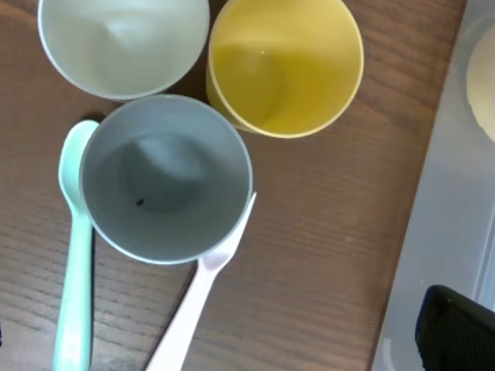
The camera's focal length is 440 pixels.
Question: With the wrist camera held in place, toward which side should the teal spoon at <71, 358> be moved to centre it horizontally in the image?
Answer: right

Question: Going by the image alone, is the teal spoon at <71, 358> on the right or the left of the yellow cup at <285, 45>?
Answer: left

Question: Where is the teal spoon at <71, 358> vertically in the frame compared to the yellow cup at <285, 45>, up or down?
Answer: down

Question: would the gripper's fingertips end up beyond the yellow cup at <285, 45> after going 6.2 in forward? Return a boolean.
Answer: false

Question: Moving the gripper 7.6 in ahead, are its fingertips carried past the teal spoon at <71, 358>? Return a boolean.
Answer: true

